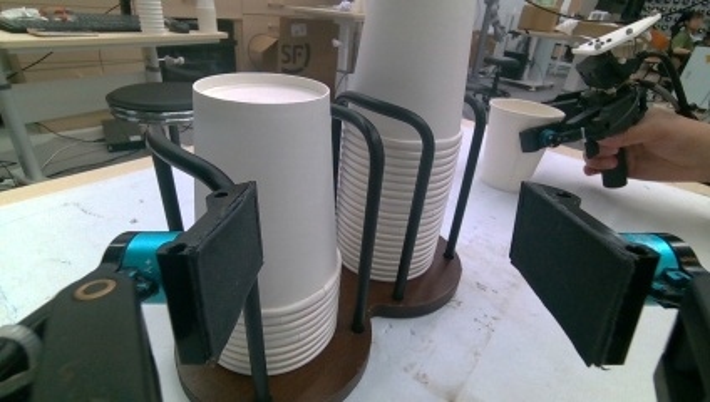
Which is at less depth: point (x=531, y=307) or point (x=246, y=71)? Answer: point (x=531, y=307)
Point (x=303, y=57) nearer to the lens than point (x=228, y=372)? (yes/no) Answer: no
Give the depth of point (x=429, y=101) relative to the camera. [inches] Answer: ~7.5 inches
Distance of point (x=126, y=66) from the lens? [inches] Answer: ~67.9 inches
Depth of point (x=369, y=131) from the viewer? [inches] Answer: ~6.4 inches
